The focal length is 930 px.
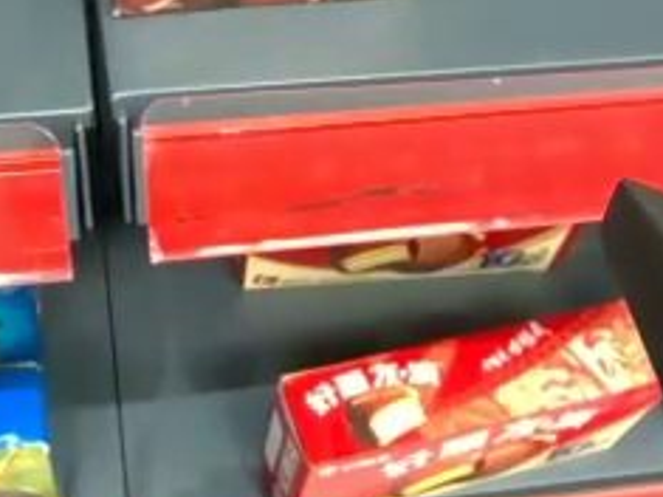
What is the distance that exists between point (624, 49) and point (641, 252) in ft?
0.59

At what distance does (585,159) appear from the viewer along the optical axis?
0.940ft

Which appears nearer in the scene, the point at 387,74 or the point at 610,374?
the point at 387,74

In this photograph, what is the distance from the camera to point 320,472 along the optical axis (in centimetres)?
53.6

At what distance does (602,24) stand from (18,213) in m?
0.18

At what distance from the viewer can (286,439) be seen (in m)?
0.56

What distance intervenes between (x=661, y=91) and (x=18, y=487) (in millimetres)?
415

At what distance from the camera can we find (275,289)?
0.70 metres

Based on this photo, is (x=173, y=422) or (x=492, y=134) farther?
(x=173, y=422)

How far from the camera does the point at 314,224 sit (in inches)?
10.82

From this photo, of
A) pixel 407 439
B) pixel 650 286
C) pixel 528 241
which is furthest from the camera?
pixel 528 241

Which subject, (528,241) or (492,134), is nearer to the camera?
(492,134)

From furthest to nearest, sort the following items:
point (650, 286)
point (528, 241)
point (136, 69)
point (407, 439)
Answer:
1. point (528, 241)
2. point (407, 439)
3. point (136, 69)
4. point (650, 286)

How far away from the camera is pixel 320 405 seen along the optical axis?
54.8 centimetres

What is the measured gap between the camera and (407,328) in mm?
698

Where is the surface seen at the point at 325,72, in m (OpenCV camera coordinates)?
(-0.002, -0.050, 0.263)

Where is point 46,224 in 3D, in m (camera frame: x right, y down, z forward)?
(-0.081, -0.007, 0.252)

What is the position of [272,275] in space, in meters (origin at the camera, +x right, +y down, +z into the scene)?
(-0.046, 0.020, 0.687)

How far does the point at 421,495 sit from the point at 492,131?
1.326 feet

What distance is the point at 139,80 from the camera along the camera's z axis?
9.94 inches

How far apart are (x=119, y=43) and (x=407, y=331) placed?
46.9cm

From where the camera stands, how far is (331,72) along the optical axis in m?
0.26

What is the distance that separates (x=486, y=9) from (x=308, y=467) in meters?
0.33
